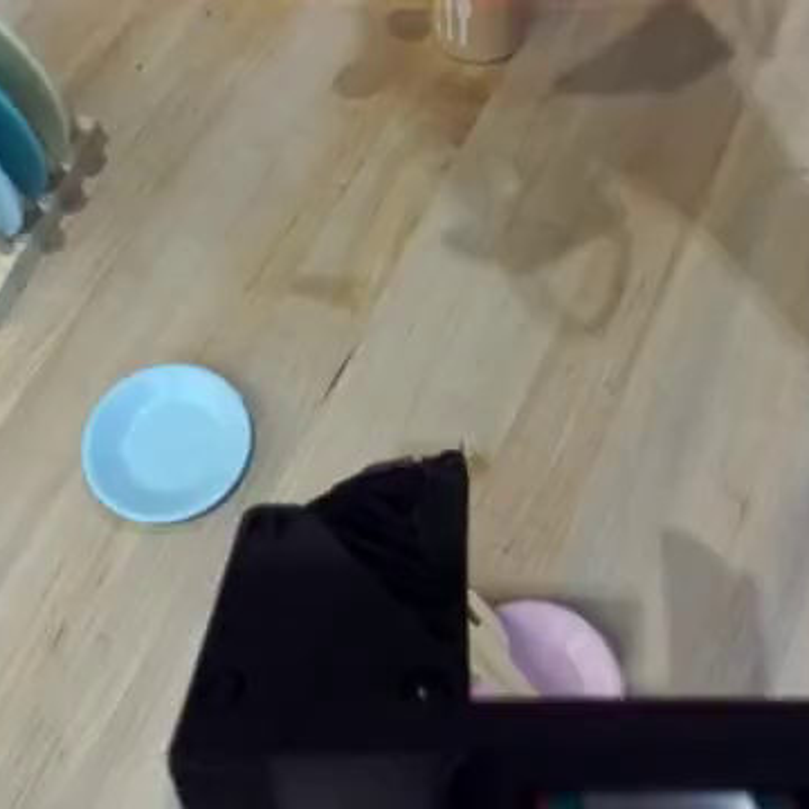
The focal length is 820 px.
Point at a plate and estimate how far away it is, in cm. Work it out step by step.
Location: (169, 425)
Endpoints: (84, 443), (250, 443)
Span in pixels = 250 − 84 = 166 px
True span ≈ 7.8 cm
Depth = focal length × true span / span in pixels = 820 × 7.8 / 166 = 38.5 cm
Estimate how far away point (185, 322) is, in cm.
42.3
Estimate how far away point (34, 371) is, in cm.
41.2
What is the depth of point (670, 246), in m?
0.446
